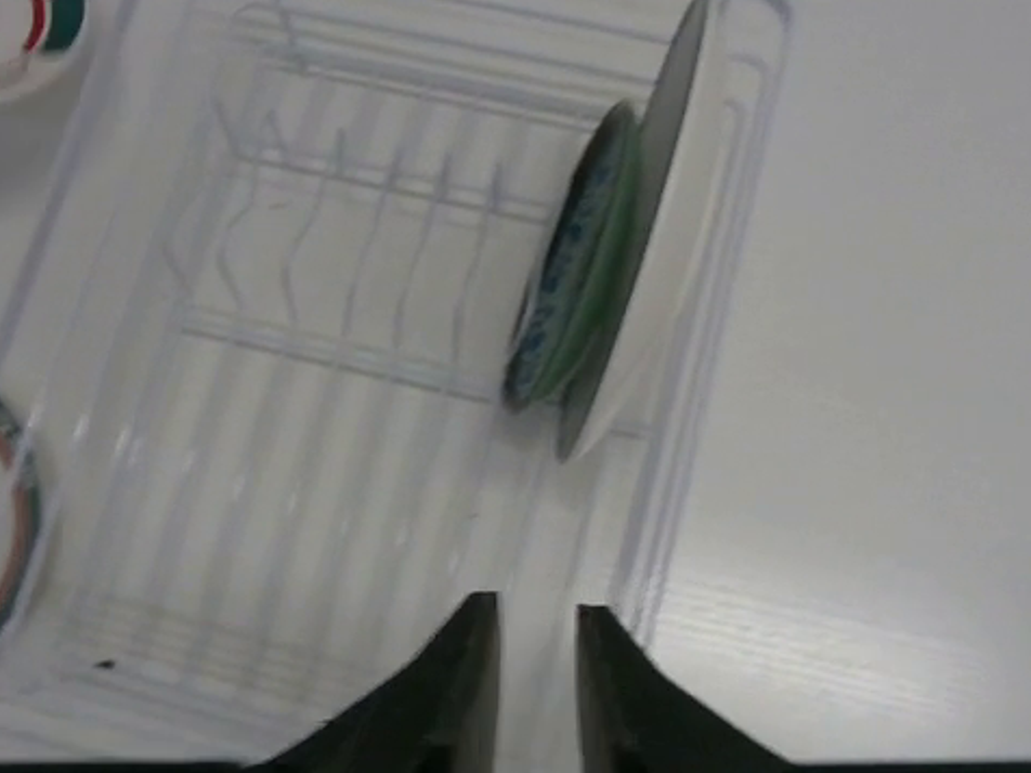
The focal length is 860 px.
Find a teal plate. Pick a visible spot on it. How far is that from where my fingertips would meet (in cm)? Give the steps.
Where the fingertips would meet: pixel (530, 621), depth ≈ 14.9 cm
Teal plate: pixel (596, 265), depth ≈ 32.9 cm
Forward = object depth - fingertip depth = 32.9 - 14.9 = 18.0 cm
Right of the fingertips ≈ 2.2 cm
Down from the fingertips ≈ -11.1 cm
Distance = sqrt(forward^2 + right^2 + down^2) = sqrt(18.0^2 + 2.2^2 + (-11.1)^2) = 21.3 cm
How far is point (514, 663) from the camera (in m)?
0.448
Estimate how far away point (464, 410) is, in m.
0.472
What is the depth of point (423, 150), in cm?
49.9
